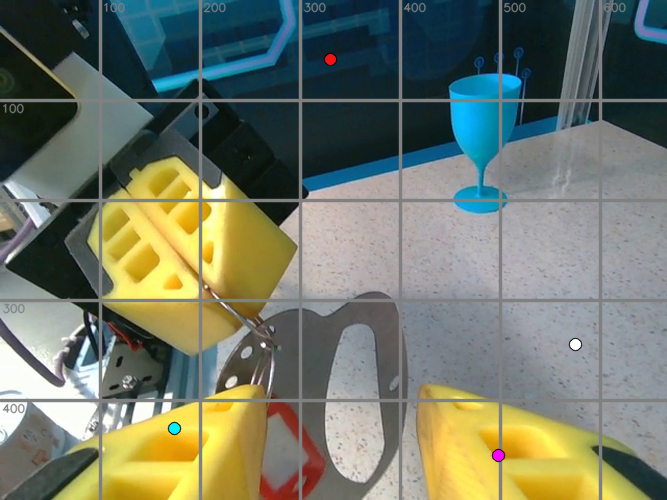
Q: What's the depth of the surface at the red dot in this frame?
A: Depth: 661 millimetres.
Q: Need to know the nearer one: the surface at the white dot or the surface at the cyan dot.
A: The closer one is the surface at the cyan dot.
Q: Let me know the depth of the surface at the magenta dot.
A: The camera is 72 millimetres from the surface at the magenta dot.
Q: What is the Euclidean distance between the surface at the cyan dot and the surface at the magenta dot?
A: They're about 58 millimetres apart.
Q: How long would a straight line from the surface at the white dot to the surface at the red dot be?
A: That's roughly 542 millimetres.
